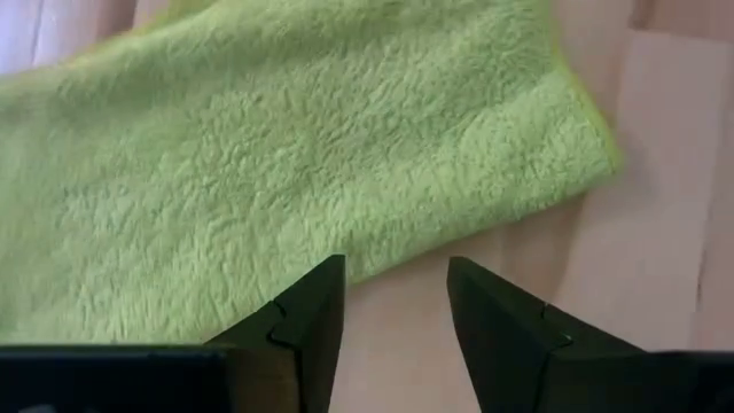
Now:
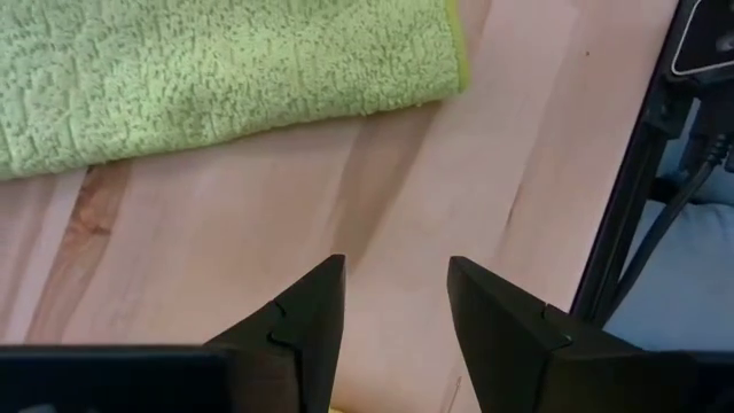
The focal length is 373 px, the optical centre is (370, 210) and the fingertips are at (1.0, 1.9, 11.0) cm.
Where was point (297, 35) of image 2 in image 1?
[432, 160]
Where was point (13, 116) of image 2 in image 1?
[218, 287]
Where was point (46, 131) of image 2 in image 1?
[242, 295]
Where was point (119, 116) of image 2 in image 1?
[293, 269]
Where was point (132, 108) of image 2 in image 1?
[302, 260]
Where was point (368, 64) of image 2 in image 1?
[511, 175]
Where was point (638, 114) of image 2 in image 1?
out of view
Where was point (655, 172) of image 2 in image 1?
out of view
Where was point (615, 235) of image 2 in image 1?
out of view
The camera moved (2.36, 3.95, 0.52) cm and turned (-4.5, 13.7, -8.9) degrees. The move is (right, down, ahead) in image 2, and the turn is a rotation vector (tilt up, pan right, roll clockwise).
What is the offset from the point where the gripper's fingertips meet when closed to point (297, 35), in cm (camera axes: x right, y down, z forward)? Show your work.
Match in image 1: (432, 160)
Lens distortion: small
With the camera's turn undone = (432, 160) rotated by (4.5, -13.7, 8.9) degrees = (352, 134)
Disparity in y = 134 - 35 = 99 px
Pixels from centre = 134 - 210 = -76 px
Depth = (focal length × move down - pixels from centre × move ahead) / disparity = (373 × 3.95 - (-76) × 0.52) / 99 = (1473.35 - (-39.52)) / 99 = 1512.87 / 99 = 15.3 cm
Right of the camera = (x - centre x) × depth / focal length = (297 - 370) × 15.3 / 373 = -3.0 cm
Down from the camera = (y - centre y) × depth / focal length = (35 - 210) × 15.3 / 373 = -7.2 cm
From the fingertips = (right, down, depth) - fingertips = (-3.0, -7.2, 15.3) - (1.0, 1.9, 11.0) = (-4.0, -9.1, 4.3) cm
Between the fingers? no
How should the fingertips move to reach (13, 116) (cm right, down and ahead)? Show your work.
Match in image 1: (218, 287)
Lens distortion: small
With the camera's turn undone = (218, 287) rotated by (4.5, -13.7, 8.9) degrees = (93, 231)
Disparity in y = 231 - 116 = 115 px
Pixels from centre = 231 - 210 = 21 px
Depth = (focal length × move down - pixels from centre × move ahead) / disparity = (373 × 3.95 - 21 × 0.52) / 115 = (1473.35 - 10.92) / 115 = 1462.43 / 115 = 12.7 cm
Right of the camera = (x - centre x) × depth / focal length = (13 - 370) × 12.7 / 373 = -12.2 cm
Down from the camera = (y - centre y) × depth / focal length = (116 - 210) × 12.7 / 373 = -3.2 cm
From the fingertips = (right, down, depth) - fingertips = (-12.2, -3.2, 12.7) - (1.0, 1.9, 11.0) = (-13.2, -5.1, 1.7) cm
Between the fingers? no
